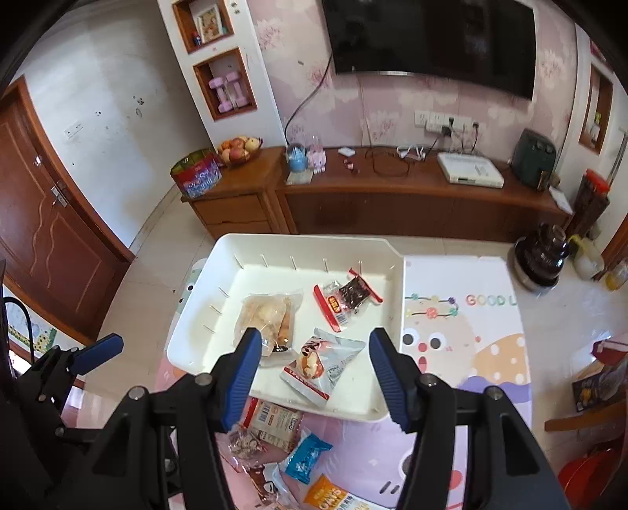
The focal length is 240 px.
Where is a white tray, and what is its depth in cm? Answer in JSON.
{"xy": [196, 314], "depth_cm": 35.3}
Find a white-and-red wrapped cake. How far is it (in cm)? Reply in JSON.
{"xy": [321, 363], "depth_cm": 27.3}
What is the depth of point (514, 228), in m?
0.981
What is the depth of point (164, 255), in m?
1.600
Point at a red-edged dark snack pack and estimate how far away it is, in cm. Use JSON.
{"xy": [345, 295], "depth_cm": 37.4}
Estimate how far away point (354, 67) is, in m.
0.813
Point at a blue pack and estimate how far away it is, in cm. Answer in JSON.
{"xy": [308, 457], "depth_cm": 23.9}
